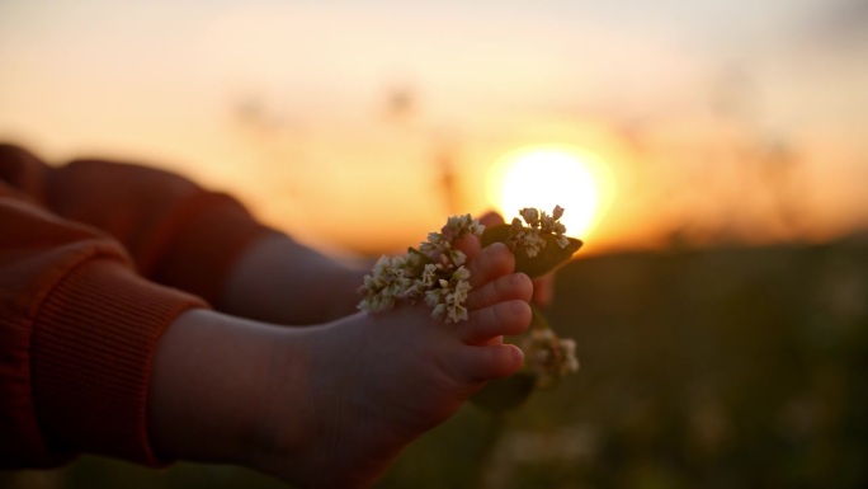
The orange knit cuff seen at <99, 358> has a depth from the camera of 54.1 centimetres.
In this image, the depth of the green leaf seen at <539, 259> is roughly 50.7 centimetres.
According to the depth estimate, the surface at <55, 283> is 54.8 centimetres from the camera.
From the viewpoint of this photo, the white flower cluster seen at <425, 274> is 50.2 centimetres away.
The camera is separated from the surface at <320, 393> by 53.7 centimetres.
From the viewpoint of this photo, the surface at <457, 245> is 51.0 centimetres away.
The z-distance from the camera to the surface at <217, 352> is 54.1 centimetres.
